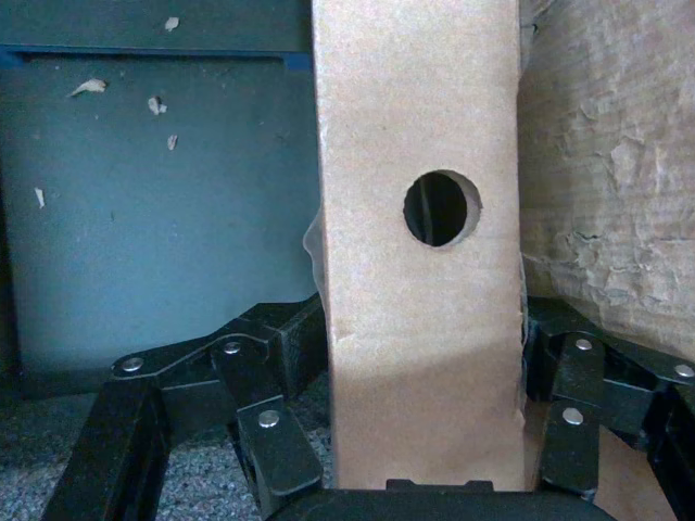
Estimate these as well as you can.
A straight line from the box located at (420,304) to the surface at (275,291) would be 167 millimeters long.
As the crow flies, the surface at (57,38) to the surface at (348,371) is 225 millimeters.
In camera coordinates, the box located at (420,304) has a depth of 120 millimeters.
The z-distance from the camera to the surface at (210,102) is 262 millimeters.
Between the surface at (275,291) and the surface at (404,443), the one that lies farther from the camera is the surface at (275,291).
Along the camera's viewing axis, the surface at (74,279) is 262 millimeters out.
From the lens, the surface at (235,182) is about 268 millimeters away.
